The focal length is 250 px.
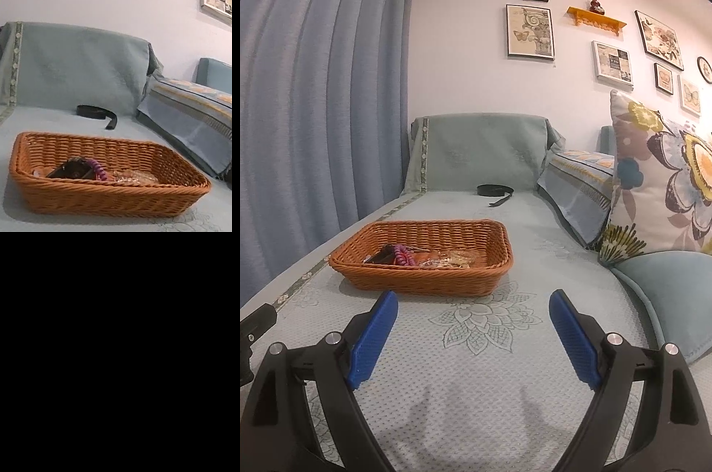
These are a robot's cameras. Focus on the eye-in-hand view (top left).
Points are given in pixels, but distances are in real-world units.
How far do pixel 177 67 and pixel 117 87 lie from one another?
0.520 m

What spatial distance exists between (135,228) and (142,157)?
7.70 inches

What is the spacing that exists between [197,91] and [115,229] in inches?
30.56

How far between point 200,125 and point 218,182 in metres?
0.229

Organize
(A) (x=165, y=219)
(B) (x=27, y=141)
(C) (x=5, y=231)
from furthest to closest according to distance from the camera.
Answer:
(B) (x=27, y=141) → (A) (x=165, y=219) → (C) (x=5, y=231)

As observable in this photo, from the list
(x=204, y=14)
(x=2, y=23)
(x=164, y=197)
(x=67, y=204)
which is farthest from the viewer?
(x=204, y=14)

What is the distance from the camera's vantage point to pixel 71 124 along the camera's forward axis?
87.3 centimetres

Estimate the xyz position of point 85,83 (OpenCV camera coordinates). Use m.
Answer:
(-0.146, -0.165, 1.249)

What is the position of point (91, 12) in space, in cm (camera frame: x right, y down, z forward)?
(-10.5, -61.3, 137.9)

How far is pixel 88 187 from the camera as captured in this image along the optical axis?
275mm

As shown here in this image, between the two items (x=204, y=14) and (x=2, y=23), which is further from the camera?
(x=204, y=14)

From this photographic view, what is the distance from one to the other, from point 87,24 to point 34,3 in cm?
32.2

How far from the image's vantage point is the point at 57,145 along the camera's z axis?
17.28 inches

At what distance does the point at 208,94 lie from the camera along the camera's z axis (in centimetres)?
89.3

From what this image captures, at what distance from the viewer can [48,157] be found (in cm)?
43.1

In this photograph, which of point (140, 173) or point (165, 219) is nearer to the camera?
point (165, 219)

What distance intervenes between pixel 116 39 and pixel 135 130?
1.874 feet

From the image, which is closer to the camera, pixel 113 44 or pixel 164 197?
pixel 164 197

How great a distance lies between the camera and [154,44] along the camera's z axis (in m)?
1.509

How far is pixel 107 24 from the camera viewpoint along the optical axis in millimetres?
1414

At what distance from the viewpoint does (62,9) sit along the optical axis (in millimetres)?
1333

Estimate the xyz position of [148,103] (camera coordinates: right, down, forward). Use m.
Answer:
(0.165, -0.067, 1.249)

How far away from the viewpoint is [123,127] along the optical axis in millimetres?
992
